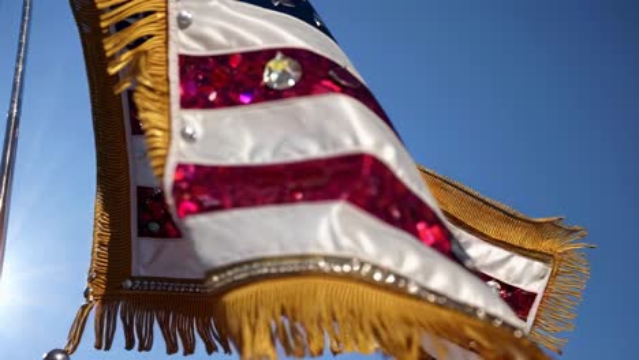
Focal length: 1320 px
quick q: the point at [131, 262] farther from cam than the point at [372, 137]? yes
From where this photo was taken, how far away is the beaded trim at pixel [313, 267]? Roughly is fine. about 104 centimeters
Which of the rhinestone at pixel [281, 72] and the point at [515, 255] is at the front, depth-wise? the rhinestone at pixel [281, 72]
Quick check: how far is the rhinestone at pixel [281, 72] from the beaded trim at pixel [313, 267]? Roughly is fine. about 21 centimeters
